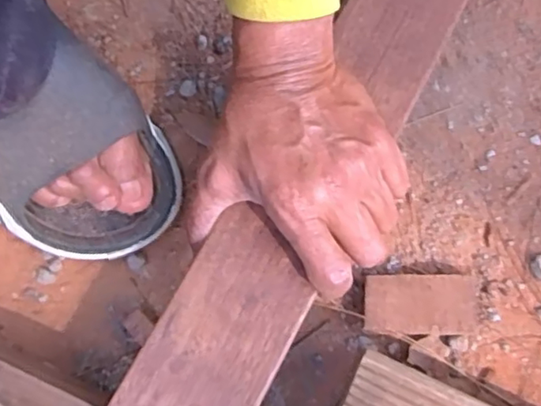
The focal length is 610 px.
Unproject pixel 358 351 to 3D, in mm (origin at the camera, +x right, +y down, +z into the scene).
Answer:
(53, 88, 361)

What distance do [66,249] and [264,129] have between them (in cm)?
15.1

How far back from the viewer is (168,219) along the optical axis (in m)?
0.380

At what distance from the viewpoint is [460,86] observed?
391 millimetres

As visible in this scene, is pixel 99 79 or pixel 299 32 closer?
pixel 299 32

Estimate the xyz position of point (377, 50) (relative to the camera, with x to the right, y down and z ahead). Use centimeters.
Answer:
(6.4, -9.0, 35.4)

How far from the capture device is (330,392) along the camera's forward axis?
0.357 meters

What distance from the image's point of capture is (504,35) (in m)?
0.398

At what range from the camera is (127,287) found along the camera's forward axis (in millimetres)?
390

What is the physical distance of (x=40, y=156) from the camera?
362 mm

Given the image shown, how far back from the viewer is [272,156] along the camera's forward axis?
301 millimetres

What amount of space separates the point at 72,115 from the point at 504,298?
10.89 inches

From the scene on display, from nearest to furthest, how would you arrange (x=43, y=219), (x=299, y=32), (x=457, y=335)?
(x=299, y=32), (x=457, y=335), (x=43, y=219)

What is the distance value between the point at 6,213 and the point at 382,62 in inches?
9.47

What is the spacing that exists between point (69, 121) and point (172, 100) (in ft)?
0.244

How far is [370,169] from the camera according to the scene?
0.307m

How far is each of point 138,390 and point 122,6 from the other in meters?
0.264

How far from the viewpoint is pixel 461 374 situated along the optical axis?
1.142 feet

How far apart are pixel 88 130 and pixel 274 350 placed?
0.167 m

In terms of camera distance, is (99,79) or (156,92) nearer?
(99,79)

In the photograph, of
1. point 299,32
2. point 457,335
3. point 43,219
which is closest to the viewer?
point 299,32

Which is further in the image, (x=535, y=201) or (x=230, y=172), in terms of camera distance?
(x=535, y=201)

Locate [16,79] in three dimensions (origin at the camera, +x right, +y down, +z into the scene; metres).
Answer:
(-0.134, -0.066, 0.334)
